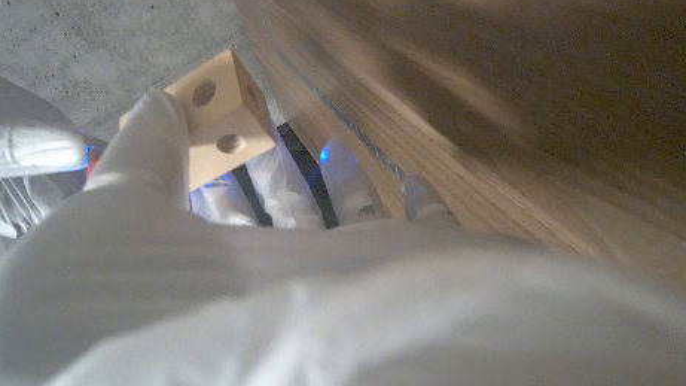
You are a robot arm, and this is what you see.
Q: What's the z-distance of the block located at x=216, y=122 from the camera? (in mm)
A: ~117 millimeters.
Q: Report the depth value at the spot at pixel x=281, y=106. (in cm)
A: ~79.3 centimeters.
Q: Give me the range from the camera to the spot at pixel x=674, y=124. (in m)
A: ~0.113 meters.
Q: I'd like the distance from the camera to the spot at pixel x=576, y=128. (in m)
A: ~0.141 meters.
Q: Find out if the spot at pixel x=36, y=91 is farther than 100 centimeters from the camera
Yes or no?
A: No.
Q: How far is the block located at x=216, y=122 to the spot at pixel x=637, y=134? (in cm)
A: ~14.2 centimeters.
